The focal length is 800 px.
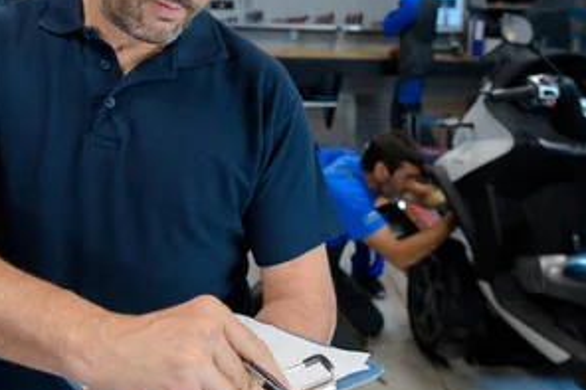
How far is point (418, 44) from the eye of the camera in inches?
268

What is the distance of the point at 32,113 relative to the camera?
975 mm

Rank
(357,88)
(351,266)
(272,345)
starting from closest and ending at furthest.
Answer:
(272,345) < (351,266) < (357,88)

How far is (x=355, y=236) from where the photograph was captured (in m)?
2.97

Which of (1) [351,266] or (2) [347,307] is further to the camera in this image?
(1) [351,266]

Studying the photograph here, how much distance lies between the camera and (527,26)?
280 centimetres

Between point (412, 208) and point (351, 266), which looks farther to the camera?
point (351, 266)

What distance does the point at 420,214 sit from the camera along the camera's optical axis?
3.60m

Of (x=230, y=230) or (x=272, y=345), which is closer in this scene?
(x=272, y=345)

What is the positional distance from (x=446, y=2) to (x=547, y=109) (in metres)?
5.24

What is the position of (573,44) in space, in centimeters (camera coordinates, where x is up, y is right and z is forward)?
(62, 115, 330)

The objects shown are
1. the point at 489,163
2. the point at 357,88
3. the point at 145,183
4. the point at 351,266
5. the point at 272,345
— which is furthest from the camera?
the point at 357,88

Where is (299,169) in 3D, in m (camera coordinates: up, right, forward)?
(0.04, 0.01, 1.08)

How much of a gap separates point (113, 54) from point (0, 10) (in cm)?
17

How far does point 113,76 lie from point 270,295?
36cm

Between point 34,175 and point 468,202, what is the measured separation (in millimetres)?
2284

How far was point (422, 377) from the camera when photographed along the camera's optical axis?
3373mm

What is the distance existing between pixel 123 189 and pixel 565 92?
2.13 m

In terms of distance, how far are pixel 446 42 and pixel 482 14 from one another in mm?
647

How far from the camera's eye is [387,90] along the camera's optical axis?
25.4 ft

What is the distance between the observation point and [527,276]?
9.41ft

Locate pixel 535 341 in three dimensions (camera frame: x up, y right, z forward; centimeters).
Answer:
(-50, 83, 280)

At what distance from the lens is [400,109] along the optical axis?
7045 millimetres
